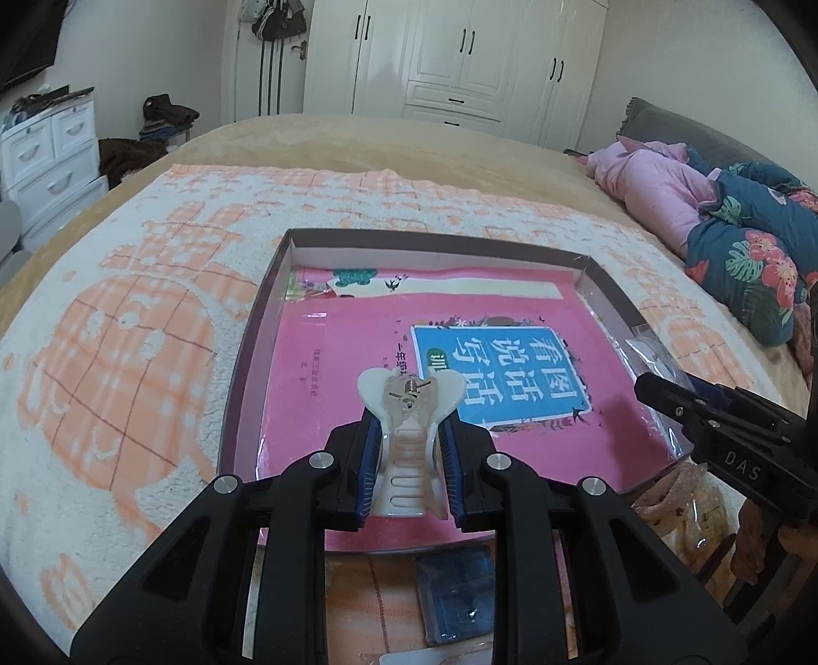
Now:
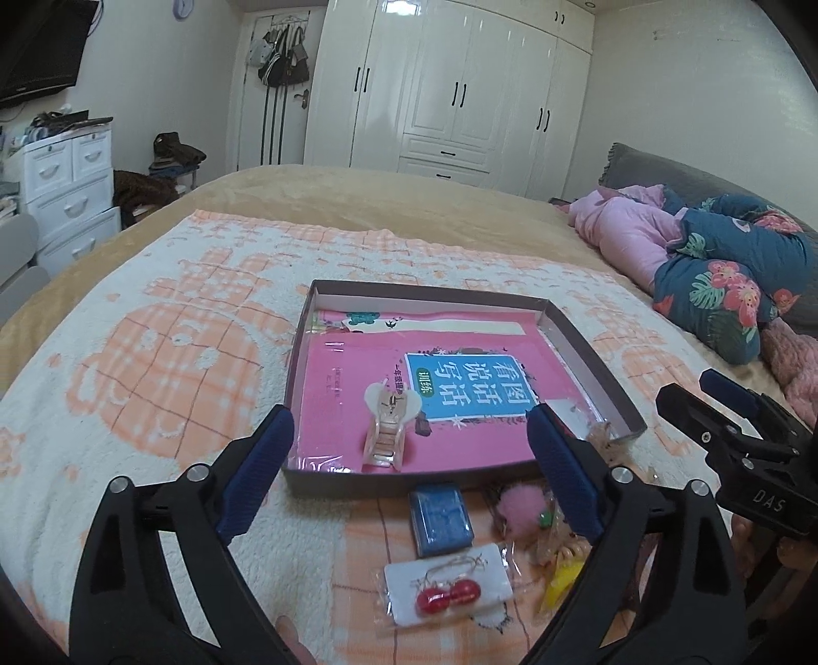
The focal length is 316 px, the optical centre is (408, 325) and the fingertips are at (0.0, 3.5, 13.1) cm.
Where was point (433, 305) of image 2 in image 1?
[447, 259]
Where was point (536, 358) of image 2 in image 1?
[578, 331]
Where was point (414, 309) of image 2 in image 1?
[423, 264]
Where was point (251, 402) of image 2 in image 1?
[199, 406]
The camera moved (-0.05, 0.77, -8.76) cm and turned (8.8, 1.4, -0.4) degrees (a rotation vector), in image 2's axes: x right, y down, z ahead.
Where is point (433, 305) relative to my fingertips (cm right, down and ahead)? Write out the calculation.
In image 1: (447, 259)
Lens distortion: small
With the camera's turn undone = (447, 259) rotated by (-8.8, -1.4, 0.4) degrees = (439, 309)
Parallax in x = 439 - 433 = 6 px, too small to triangulate
Estimated depth ~ 37.1 cm
Right of the camera = (x - centre x) * depth / focal length = (433 - 408) * 37.1 / 316 = 2.9 cm
Down from the camera = (y - centre y) * depth / focal length = (305 - 325) * 37.1 / 316 = -2.3 cm
From the fingertips = (right, down, depth) - fingertips = (2.9, -2.3, 37.1) - (0.0, 3.5, 13.1) = (2.9, -5.8, 24.0) cm
Would the fingertips close on that exact spot? no
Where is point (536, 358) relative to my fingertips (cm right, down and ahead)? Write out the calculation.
In image 1: (578, 331)
Lens distortion: too large to triangulate
Estimated depth ~ 34.3 cm
Right of the camera ~ 14.9 cm
Down from the camera ~ 3.8 cm
From the fingertips = (right, down, depth) - fingertips = (14.9, 3.8, 34.3) - (0.0, 3.5, 13.1) = (14.9, 0.3, 21.2) cm
Would the fingertips close on that exact spot? no
